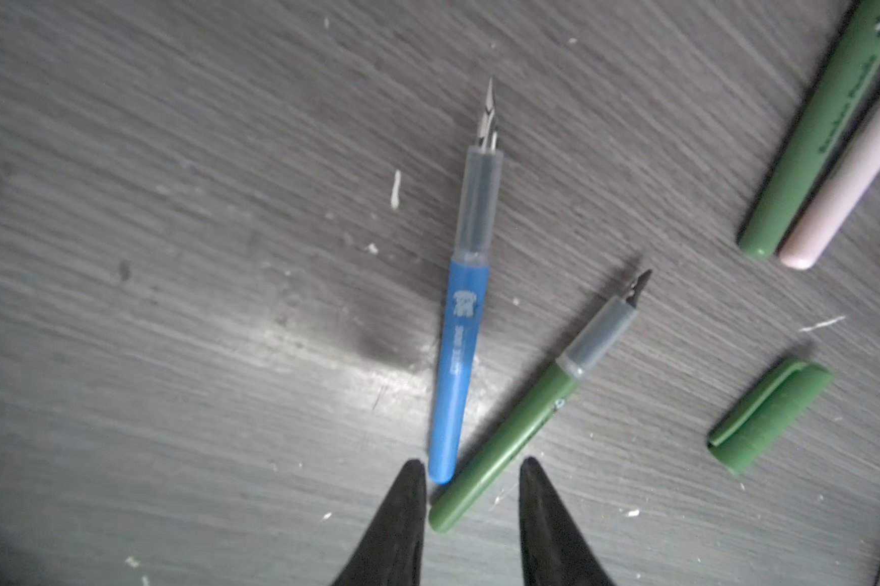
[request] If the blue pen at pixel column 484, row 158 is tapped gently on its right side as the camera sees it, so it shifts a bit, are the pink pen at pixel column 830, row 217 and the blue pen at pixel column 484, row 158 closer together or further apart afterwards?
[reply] Further apart
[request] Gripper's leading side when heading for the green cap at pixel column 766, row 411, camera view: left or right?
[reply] Right
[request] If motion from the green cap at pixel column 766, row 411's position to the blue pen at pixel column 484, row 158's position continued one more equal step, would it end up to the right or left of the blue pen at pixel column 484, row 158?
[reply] Left
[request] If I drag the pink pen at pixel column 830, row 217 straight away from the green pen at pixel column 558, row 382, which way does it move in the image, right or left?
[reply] Right
